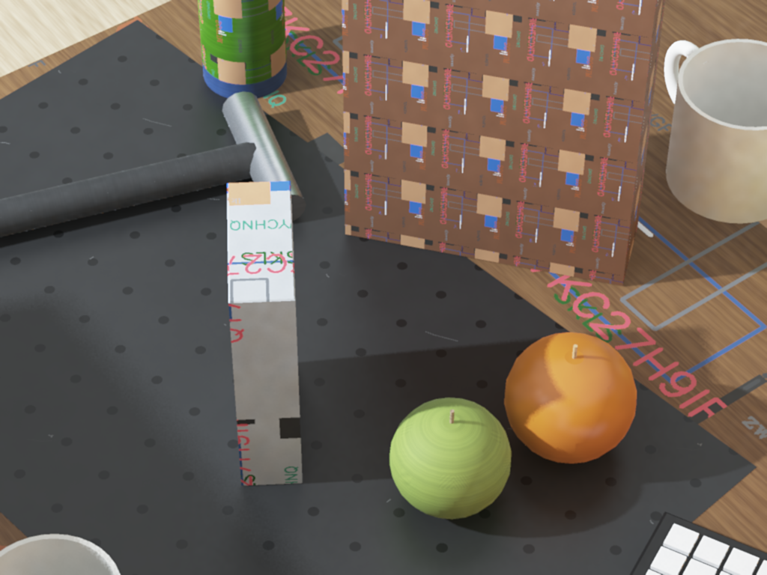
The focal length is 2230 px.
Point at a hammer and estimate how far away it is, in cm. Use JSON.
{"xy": [163, 177], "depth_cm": 151.9}
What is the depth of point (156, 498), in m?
1.358
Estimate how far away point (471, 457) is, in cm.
130.3
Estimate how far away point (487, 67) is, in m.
1.374
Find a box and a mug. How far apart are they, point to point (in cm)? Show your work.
Box: at (264, 332), depth ≈ 126.4 cm
Mug: at (709, 147), depth ≈ 148.2 cm
Gap across the image ≈ 30.8 cm
Depth gap = 148.2 − 126.4 = 21.8 cm
Straight-line distance = √(gap across the image² + depth gap²) = √(30.8² + 21.8²) = 37.7 cm
